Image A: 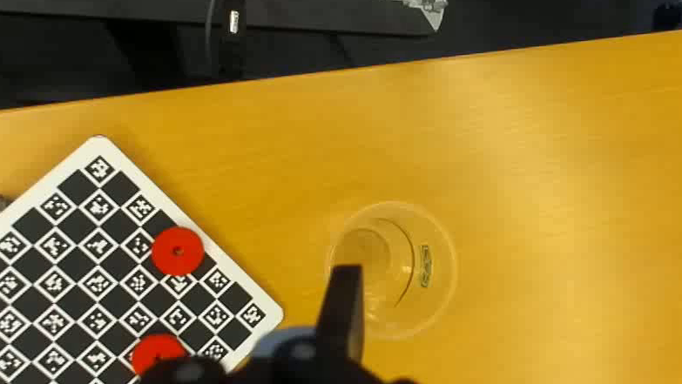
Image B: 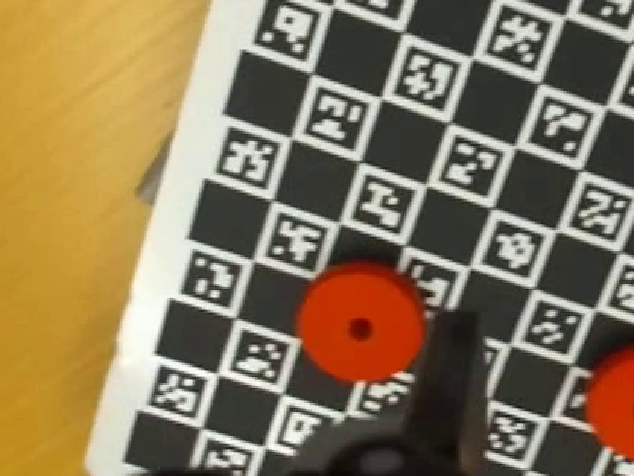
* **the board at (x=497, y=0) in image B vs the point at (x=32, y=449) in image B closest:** the board at (x=497, y=0) in image B
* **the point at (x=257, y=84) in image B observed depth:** 321 millimetres
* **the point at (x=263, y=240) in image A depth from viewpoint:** 532 millimetres
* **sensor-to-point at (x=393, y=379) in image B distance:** 348 millimetres
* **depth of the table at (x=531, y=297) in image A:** 571 millimetres
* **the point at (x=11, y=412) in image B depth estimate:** 402 millimetres
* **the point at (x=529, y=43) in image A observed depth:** 1508 millimetres
